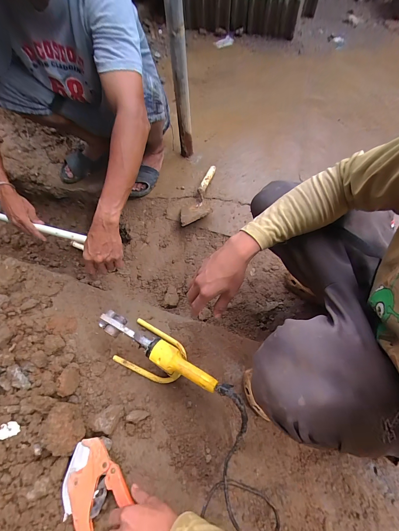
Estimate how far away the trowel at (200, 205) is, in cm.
87.9
